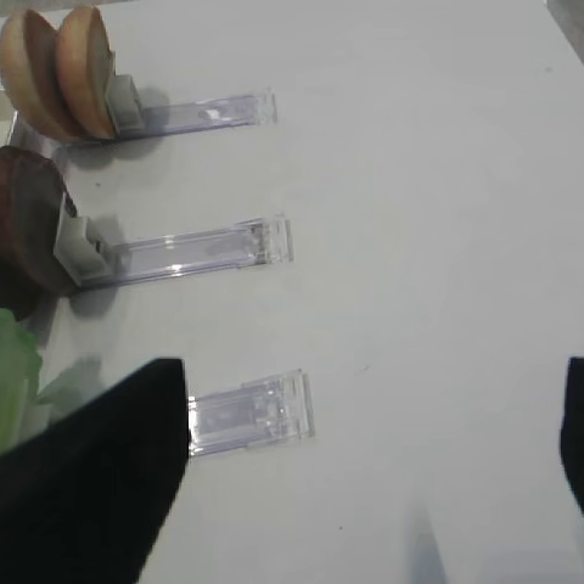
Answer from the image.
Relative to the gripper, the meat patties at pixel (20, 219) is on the left.
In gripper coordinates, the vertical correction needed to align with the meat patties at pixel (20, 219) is 1 inch down.
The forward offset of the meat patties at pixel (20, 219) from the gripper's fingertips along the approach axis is 8 inches.
